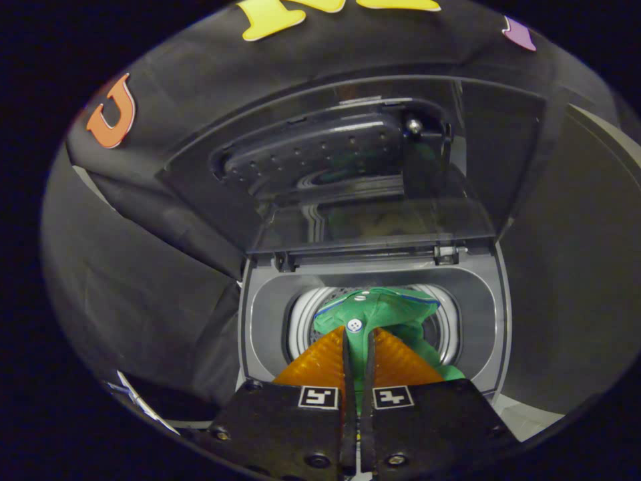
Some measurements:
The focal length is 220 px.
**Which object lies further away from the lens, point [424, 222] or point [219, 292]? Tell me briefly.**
Between point [424, 222] and point [219, 292], the one lying at greater depth is point [219, 292].

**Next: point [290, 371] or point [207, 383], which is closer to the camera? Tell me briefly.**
Of the two, point [290, 371] and point [207, 383], the one nearest the camera is point [290, 371].

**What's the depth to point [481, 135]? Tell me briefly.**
Point [481, 135] lies at roughly 10.5 centimeters from the camera.

